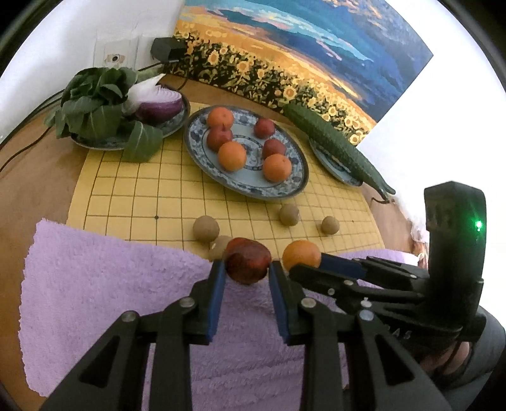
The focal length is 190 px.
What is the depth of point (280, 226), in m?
0.214
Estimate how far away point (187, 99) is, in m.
0.236
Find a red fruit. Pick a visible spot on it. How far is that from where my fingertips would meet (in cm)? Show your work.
Where the fingertips would meet: pixel (244, 266), depth ≈ 13.1 cm
Red fruit: pixel (246, 259), depth ≈ 11.6 cm
Ahead = object depth − fingertip depth = 11.6 − 13.1 = -1.5 cm
Right of the fingertips ≈ 0.2 cm
Down from the fingertips ≈ -0.8 cm
Straight-line distance = √(ahead² + right² + down²) = √((-1.5)² + 0.2² + (-0.8)²) = 1.7 cm
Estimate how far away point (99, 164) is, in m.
0.160
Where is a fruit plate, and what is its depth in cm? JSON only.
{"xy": [248, 181], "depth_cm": 22.1}
